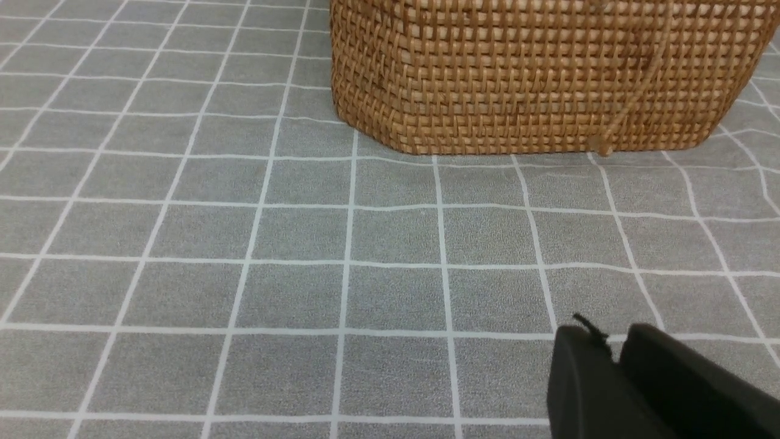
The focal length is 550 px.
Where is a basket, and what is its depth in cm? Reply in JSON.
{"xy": [536, 72], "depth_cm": 28.2}
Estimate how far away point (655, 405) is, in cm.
10.0
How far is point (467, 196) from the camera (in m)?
0.292
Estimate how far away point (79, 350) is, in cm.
21.3
